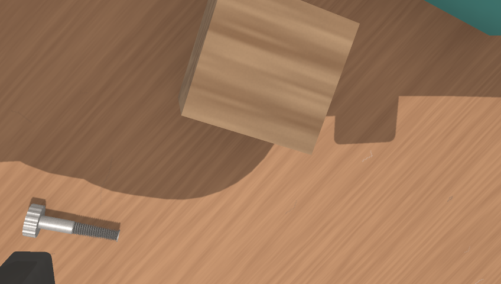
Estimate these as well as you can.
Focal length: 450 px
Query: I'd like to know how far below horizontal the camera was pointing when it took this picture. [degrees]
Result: About 73°.
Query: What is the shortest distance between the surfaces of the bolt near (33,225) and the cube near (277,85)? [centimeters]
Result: About 7 cm.
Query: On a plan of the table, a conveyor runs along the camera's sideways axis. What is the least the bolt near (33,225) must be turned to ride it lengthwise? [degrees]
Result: About 16°.
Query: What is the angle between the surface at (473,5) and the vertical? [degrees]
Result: About 0°.
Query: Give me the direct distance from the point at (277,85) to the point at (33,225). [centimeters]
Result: About 12 cm.
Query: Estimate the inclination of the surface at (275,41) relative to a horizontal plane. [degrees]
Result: About 0°.
